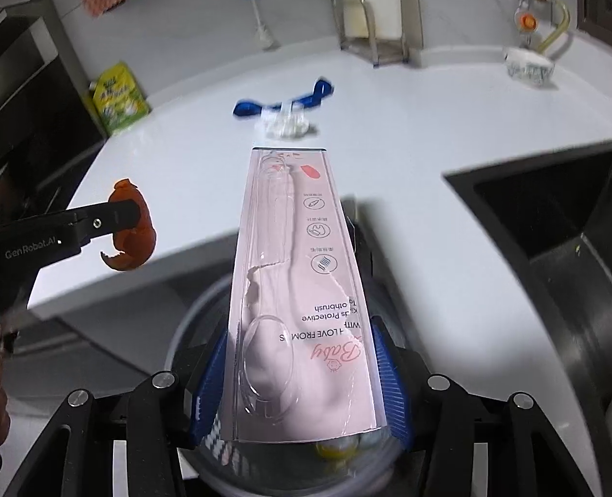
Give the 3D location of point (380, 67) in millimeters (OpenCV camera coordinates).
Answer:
(154, -372, 521)

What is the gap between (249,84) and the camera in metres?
0.59

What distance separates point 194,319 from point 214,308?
0.092 ft

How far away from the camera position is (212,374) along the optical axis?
83mm

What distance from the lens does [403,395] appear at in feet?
0.24

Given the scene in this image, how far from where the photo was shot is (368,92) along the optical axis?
438mm

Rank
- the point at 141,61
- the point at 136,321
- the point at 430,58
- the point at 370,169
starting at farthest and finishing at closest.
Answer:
the point at 141,61 > the point at 430,58 > the point at 136,321 > the point at 370,169

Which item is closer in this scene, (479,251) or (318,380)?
(318,380)

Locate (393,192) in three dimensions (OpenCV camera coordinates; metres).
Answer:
(0.084, -0.054, 0.277)

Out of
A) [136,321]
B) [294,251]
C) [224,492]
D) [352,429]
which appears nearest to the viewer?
[352,429]

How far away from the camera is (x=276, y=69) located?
62.9 cm

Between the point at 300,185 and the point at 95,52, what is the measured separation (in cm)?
79.2

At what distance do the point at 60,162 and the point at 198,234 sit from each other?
2.311ft

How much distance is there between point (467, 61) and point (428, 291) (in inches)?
22.68

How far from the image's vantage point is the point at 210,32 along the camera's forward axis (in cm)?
57.1

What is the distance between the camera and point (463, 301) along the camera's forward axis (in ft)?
0.63

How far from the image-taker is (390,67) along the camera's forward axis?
1.677ft

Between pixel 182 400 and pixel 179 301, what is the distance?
0.34m

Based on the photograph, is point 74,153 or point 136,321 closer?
point 136,321

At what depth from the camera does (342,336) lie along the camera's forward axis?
4.30 inches

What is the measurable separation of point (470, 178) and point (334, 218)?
0.663 feet

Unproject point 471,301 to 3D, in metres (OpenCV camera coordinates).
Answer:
(0.120, 0.038, 0.191)

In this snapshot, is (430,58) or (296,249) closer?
(296,249)
